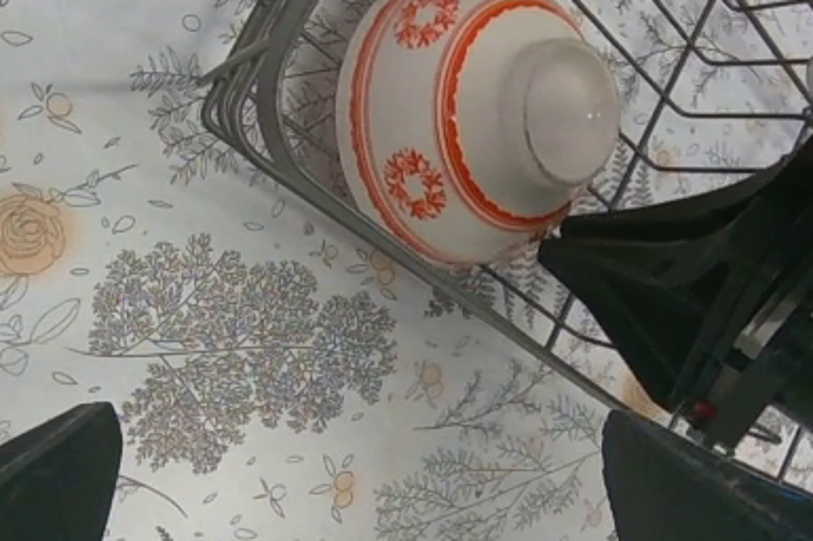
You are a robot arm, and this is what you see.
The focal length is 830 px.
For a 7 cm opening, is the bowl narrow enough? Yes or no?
no
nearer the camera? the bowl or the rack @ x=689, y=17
the bowl
